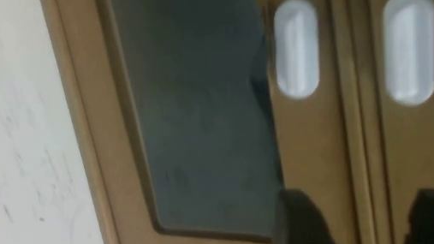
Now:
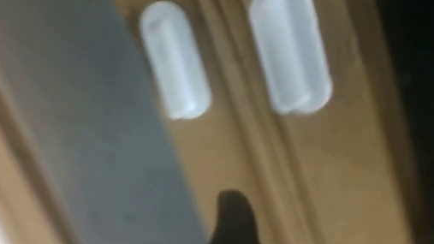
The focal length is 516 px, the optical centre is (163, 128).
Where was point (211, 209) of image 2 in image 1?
[296, 176]
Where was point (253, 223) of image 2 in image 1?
on the gripper
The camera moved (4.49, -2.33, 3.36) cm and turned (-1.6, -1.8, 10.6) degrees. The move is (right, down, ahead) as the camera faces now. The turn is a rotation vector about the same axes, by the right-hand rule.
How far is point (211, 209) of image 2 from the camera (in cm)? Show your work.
Same point in image 1: (296, 176)
Lens distortion: small
Without the rotation = (296, 176) rotated by (1.6, 1.8, -10.6) degrees = (318, 135)
Disparity in x = 318 - 211 = 107 px
Pixels from centre = 318 - 163 = 155 px
Depth = (focal length · move right - pixels from centre · move ahead) / disparity = (516 · 4.49 - 155 · 3.36) / 107 = (2316.84 - 520.8) / 107 = 1796.04 / 107 = 16.8 cm
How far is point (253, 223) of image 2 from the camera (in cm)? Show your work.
Same point in image 1: it moves with the camera, so can't triangulate
Depth by eye ≈ 9.5 cm
